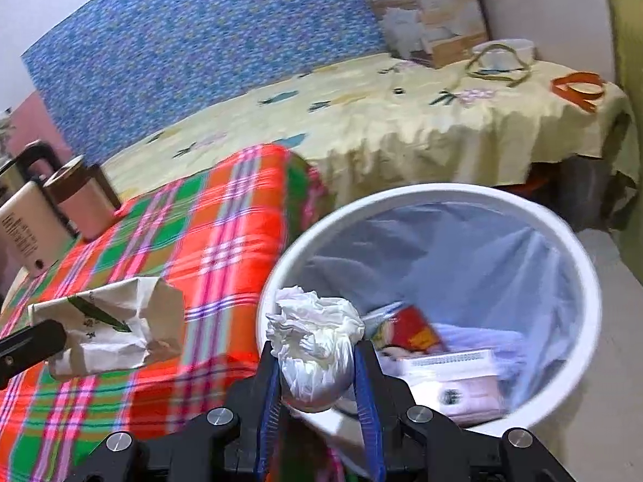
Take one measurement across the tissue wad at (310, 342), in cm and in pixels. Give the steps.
Physical size ≈ 4.0 cm
Opposite edges: (295, 407), (322, 297)
Size in the image = √((322 - 295)² + (407 - 297)²) = 113 px
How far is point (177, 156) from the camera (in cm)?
98.2
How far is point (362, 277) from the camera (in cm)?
32.8
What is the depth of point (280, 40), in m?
1.219
